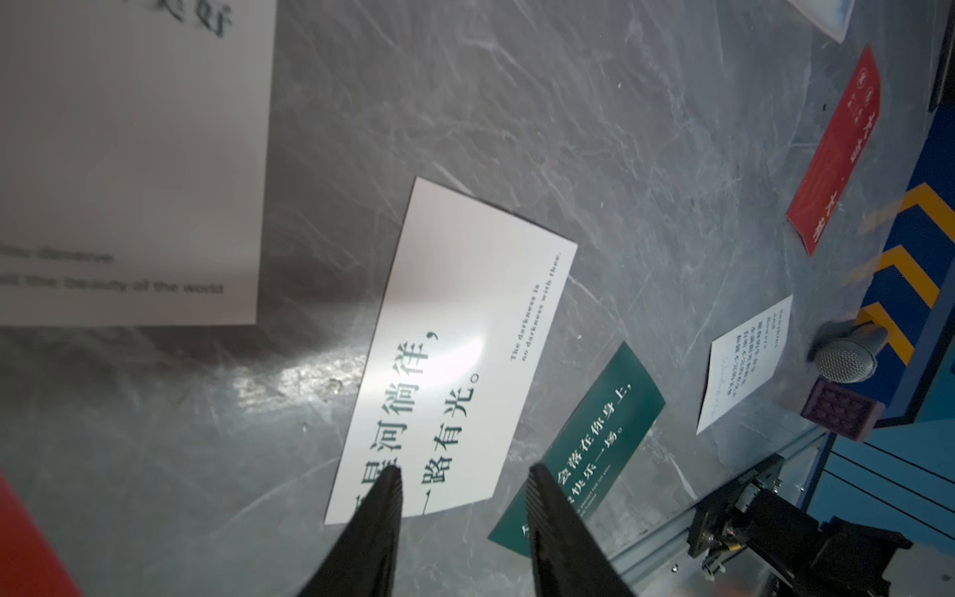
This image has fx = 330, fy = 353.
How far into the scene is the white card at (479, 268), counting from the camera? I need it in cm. ~14.8 centimetres.
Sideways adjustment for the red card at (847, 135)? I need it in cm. Right: 33.6 centimetres.
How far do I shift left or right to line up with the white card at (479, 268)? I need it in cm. Right: 0.5 centimetres.
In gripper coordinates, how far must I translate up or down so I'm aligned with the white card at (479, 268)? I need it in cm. Up: 3.0 centimetres.
